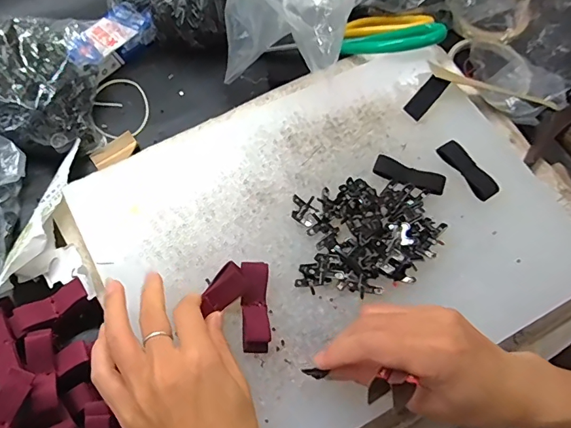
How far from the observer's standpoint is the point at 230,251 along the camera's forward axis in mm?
328

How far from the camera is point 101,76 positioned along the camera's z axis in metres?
0.428

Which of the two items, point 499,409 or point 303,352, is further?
point 303,352

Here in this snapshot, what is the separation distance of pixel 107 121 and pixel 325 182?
0.220 metres

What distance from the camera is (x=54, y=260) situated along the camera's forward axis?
0.324m

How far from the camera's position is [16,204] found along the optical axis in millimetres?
358

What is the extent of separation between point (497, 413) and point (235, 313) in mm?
169

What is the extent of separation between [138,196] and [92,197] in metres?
0.037

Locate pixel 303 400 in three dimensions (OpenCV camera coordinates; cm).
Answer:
(1.1, 12.8, 29.3)

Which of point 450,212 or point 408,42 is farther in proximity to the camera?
point 408,42

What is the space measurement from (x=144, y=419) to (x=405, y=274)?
0.215 meters

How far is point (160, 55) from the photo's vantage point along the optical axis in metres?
0.456

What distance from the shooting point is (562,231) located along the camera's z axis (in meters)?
0.389

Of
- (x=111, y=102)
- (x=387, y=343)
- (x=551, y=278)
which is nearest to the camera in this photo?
(x=387, y=343)

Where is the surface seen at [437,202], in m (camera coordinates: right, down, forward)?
(0.120, -0.007, 0.376)

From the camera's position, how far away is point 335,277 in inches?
12.94

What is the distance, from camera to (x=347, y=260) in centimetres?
33.4

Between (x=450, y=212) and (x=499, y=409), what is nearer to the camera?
(x=499, y=409)

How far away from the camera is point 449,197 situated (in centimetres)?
38.0

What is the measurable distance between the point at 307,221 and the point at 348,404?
0.449 ft

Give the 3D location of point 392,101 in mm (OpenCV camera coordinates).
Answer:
(92, -98, 414)

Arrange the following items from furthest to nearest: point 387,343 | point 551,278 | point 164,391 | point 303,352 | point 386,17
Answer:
point 386,17, point 551,278, point 303,352, point 387,343, point 164,391

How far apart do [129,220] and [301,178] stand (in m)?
0.144
